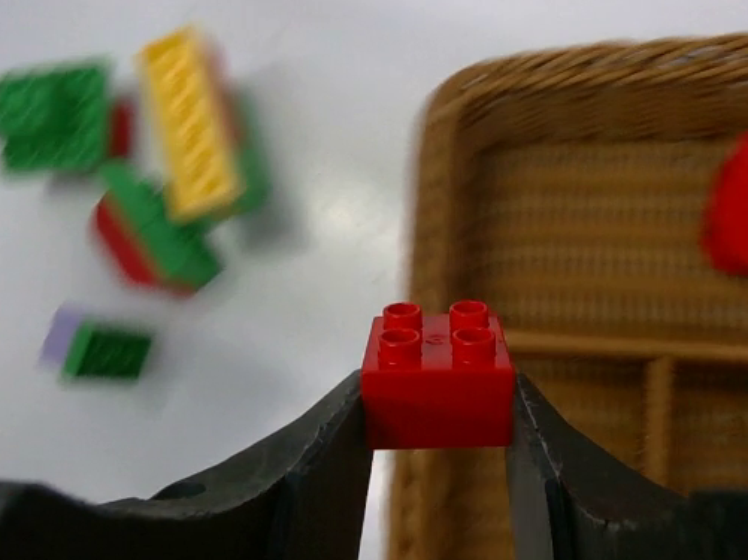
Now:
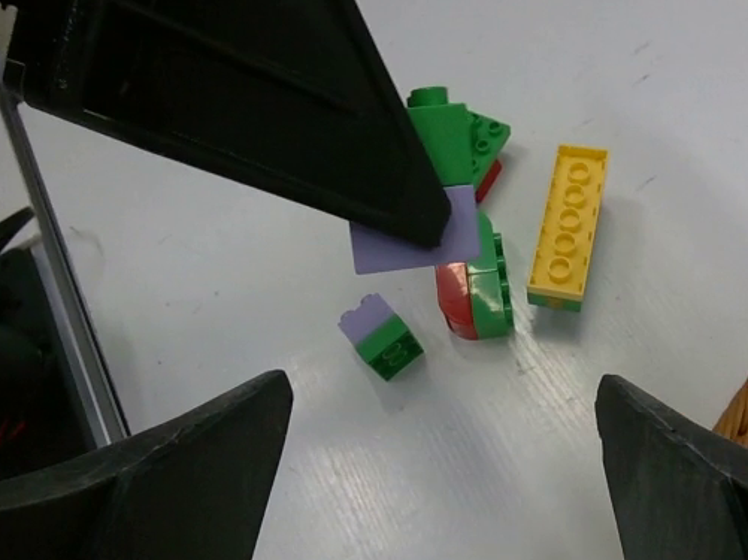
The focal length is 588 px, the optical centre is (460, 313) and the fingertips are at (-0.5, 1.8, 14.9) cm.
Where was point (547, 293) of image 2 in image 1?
[206, 208]
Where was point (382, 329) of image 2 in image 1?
[75, 341]
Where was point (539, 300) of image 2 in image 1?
[212, 219]
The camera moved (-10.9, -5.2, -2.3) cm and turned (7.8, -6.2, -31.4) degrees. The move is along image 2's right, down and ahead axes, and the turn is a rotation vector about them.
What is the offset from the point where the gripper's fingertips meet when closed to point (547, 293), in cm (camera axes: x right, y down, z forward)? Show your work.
Match in image 1: (206, 208)
Lens distortion: small
Without the rotation = (206, 208) rotated by (-7.8, 6.2, 31.4) degrees = (346, 195)
Parallax in x = 346 - 547 = -201 px
Pixels from centre = 346 - 460 = -114 px
Depth = (focal length * move right - pixels from centre * move ahead) / parallax = (588 * (-10.9) - (-114) * (-2.3)) / (-201) = (-6409.2 - 262.2) / (-201) = -6671.4 / (-201) = 33.2 cm
Right of the camera = (x - centre x) * depth / focal length = (547 - 460) * 33.2 / 588 = 4.9 cm
Down from the camera = (y - centre y) * depth / focal length = (293 - 313) * 33.2 / 588 = -1.1 cm
From the fingertips = (right, down, depth) - fingertips = (4.9, -1.1, 33.2) - (-0.5, 1.8, 14.9) = (5.4, -2.9, 18.3) cm
Would closing now pinch that exact spot? no
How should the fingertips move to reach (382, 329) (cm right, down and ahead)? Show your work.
Match in image 1: (75, 341)
Lens distortion: small
Without the rotation = (75, 341) rotated by (-7.8, 6.2, 31.4) degrees = (178, 238)
Parallax in x = 178 - 382 = -204 px
Pixels from centre = 178 - 460 = -282 px
Depth = (focal length * move right - pixels from centre * move ahead) / parallax = (588 * (-10.9) - (-282) * (-2.3)) / (-204) = (-6409.2 - 648.6) / (-204) = -7057.8 / (-204) = 34.6 cm
Right of the camera = (x - centre x) * depth / focal length = (382 - 460) * 34.6 / 588 = -4.6 cm
Down from the camera = (y - centre y) * depth / focal length = (329 - 313) * 34.6 / 588 = 0.9 cm
From the fingertips = (right, down, depth) - fingertips = (-4.6, 0.9, 34.6) - (-0.5, 1.8, 14.9) = (-4.1, -0.9, 19.7) cm
Would closing now pinch that exact spot? no
